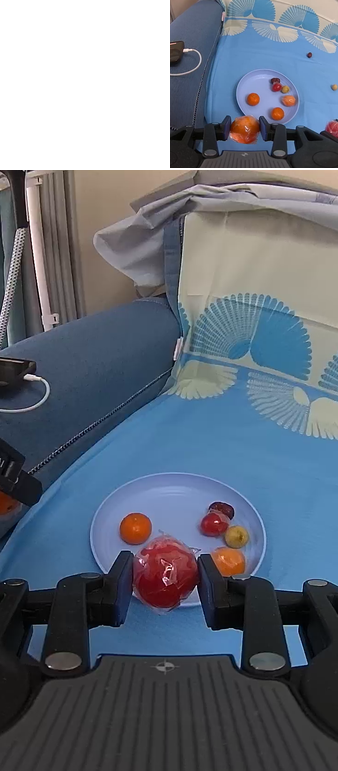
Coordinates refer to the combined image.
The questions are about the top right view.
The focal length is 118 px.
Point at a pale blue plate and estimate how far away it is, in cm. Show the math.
Pixel: (249, 82)
Edge pixels: (237, 85), (298, 105)
Apparent size = sqrt((298 - 237)^2 + (105 - 85)^2) = 64 px
True size ≈ 19.9 cm
Distance = focal length * true size / apparent size = 118 * 19.9 / 64 = 36.7 cm
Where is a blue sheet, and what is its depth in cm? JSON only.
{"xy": [328, 108], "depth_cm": 35.5}
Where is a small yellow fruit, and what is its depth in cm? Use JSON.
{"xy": [334, 87], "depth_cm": 39.1}
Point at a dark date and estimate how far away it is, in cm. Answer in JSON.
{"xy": [310, 55], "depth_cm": 47.6}
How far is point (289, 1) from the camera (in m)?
0.47
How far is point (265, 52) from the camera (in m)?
0.48
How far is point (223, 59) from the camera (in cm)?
43.2
